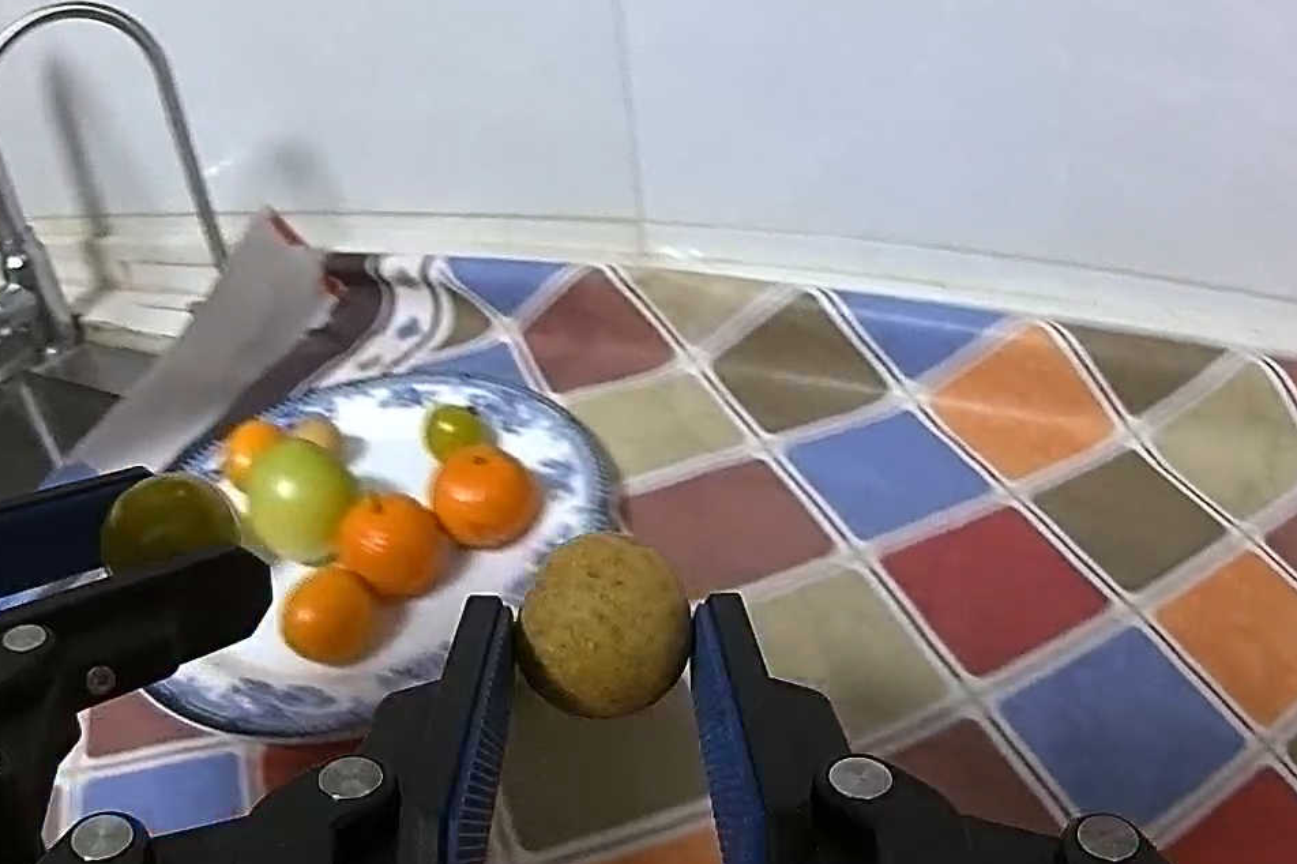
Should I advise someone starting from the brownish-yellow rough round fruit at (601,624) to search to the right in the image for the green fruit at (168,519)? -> no
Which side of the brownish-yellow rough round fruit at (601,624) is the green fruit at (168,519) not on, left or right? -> right
